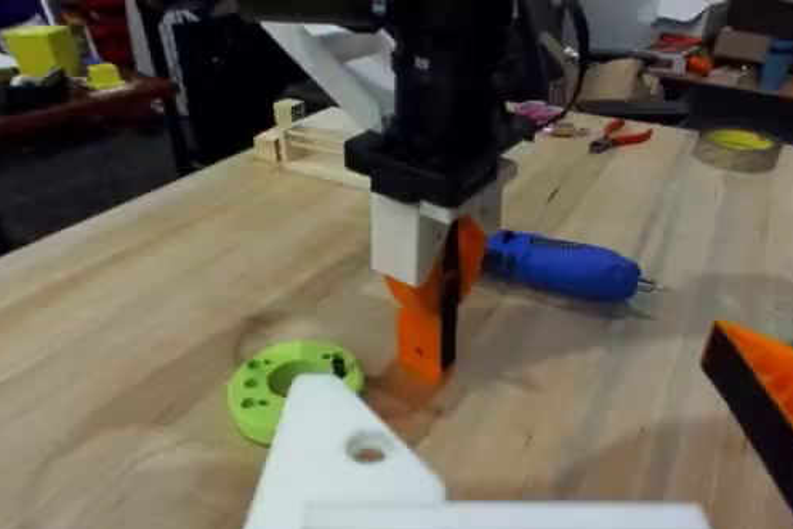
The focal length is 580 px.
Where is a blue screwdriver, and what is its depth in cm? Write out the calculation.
Position in the image: (571, 270)
Edges: (566, 296), (576, 244)
Size in the image = √((576 - 566)² + (296 - 244)²) = 53 px
Actual size ≈ 4.5 cm
Depth = focal length × actual size / size in the image = 580 × 4.5 / 53 = 49.2 cm
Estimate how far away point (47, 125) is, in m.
1.291
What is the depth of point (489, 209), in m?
0.353
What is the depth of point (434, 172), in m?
0.271
